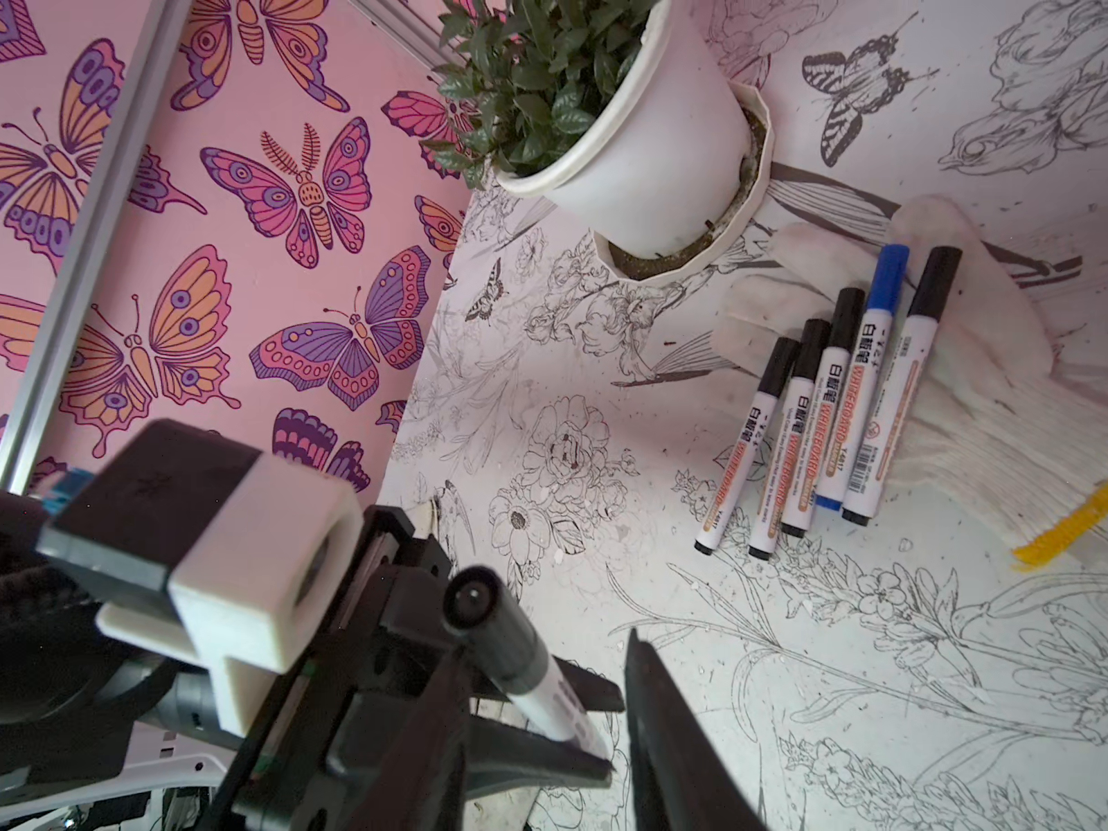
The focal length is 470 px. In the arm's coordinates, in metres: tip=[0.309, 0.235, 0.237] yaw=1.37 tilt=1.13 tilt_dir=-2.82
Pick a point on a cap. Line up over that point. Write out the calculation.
Cap: at (504, 631)
Where the gripper would land: (873, 658)
Gap right in the image ≈ -0.002 m
Gap up in the image ≈ 0.008 m
Image right, in the arm's axes = (cos(yaw), sin(yaw)) = (cos(1.37), sin(1.37)) = (0.199, 0.980)
Image up, in the arm's axes = (-sin(yaw), cos(yaw)) = (-0.980, 0.199)
Move = gap right × image right + gap up × image up = -0.002 × (0.199, 0.980) + 0.008 × (-0.980, 0.199) = (-0.008, 0.000) m
Target = tip + move = (0.309, 0.235) + (-0.008, 0.000) = (0.301, 0.235) m
Length of the move = √((-0.008)² + 0.000²) = 0.008 m
Already lined up (within 0.02 m)? 0.008 < 0.02, so yes
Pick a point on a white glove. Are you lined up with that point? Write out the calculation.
White glove: at (1016, 431)
Where the gripper would land: (873, 658)
Gap right in the image ≈ 0.082 m
Gap up in the image ≈ 0.088 m
Image right, in the arm's axes = (cos(yaw), sin(yaw)) = (cos(1.37), sin(1.37)) = (0.199, 0.980)
Image up, in the arm's axes = (-sin(yaw), cos(yaw)) = (-0.980, 0.199)
Move = gap right × image right + gap up × image up = 0.082 × (0.199, 0.980) + 0.088 × (-0.980, 0.199) = (-0.070, 0.098) m
Target = tip + move = (0.309, 0.235) + (-0.070, 0.098) = (0.239, 0.333) m
Length of the move = √((-0.070)² + 0.098²) = 0.120 m
Lined up (within 0.02 m)? 0.120 ≥ 0.02, so no
